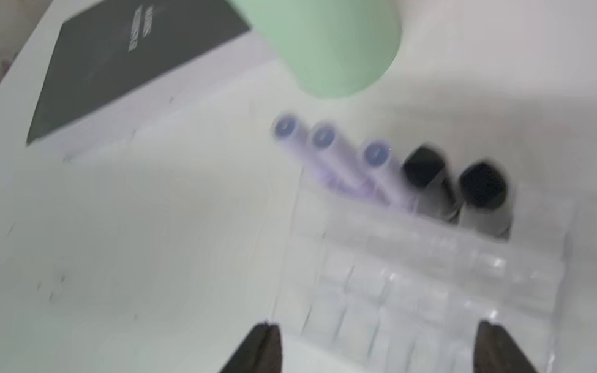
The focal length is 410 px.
What is the distance between the camera and point (0,144), in cm?
56.2
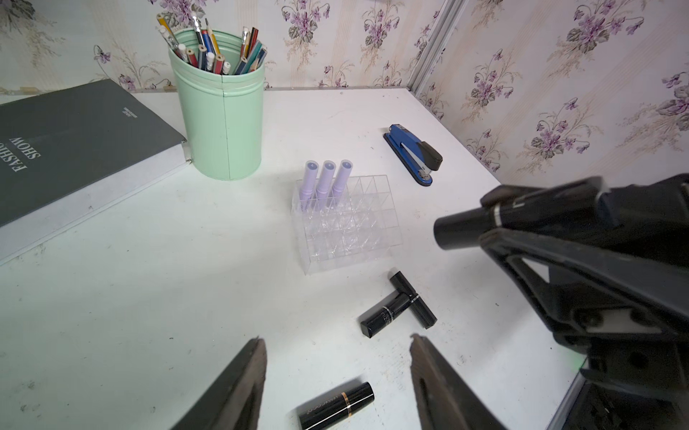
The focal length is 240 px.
What is the distance between the camera and point (172,358), in cm?
23.9
